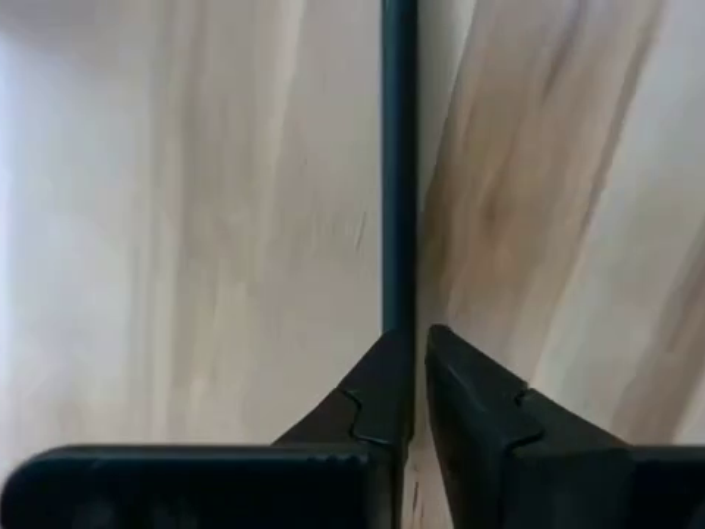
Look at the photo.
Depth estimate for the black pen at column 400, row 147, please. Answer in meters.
About 0.124 meters.
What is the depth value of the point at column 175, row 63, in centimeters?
About 13.5 centimeters.
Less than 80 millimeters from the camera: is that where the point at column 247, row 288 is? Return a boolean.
False
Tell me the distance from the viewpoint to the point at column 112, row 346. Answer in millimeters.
About 165 millimeters.
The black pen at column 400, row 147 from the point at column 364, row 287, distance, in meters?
About 0.041 meters.
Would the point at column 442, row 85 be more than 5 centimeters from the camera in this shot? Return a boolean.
True
